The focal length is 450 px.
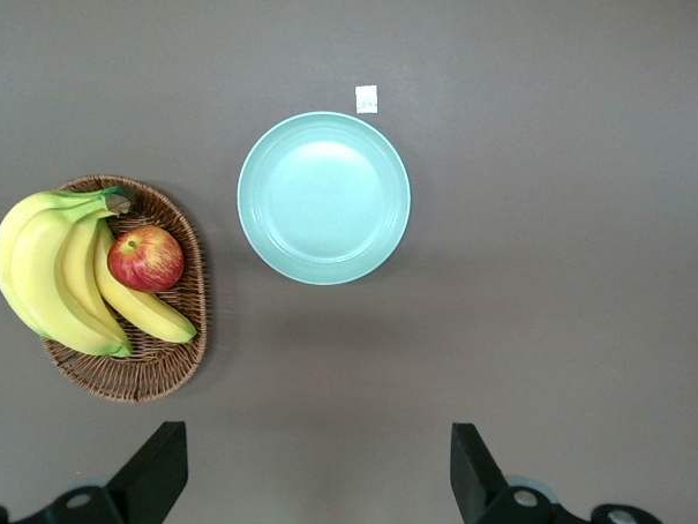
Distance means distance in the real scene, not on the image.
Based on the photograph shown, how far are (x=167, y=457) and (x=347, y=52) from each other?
474 mm

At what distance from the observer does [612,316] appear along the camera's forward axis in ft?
1.866

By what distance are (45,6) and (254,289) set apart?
0.390m

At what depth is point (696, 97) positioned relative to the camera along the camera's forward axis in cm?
51.2

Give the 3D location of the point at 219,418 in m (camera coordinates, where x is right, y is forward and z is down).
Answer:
(-0.174, 0.597, 0.210)

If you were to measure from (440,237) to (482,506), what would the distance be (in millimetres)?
449

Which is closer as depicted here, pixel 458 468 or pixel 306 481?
pixel 458 468

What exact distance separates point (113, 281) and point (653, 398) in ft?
2.287

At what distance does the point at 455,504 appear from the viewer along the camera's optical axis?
627mm

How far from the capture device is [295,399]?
1.941 ft

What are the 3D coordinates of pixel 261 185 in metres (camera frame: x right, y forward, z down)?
(-0.102, 0.520, -0.089)

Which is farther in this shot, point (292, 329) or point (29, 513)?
point (29, 513)

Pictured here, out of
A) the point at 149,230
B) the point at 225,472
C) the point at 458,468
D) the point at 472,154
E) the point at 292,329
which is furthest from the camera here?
the point at 225,472

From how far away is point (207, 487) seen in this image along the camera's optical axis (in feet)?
2.039

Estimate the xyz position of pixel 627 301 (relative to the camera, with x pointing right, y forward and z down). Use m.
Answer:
(0.353, 0.564, 0.051)

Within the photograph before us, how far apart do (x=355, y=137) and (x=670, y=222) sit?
1.307 feet

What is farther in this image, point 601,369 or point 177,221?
point 601,369

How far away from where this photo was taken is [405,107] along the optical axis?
0.514m

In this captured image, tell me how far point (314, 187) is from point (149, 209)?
195 mm

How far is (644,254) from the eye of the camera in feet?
1.810

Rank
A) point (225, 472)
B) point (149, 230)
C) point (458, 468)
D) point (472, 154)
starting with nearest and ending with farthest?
1. point (458, 468)
2. point (149, 230)
3. point (472, 154)
4. point (225, 472)

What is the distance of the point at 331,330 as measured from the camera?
57.1cm

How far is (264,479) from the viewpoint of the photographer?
2.027 ft
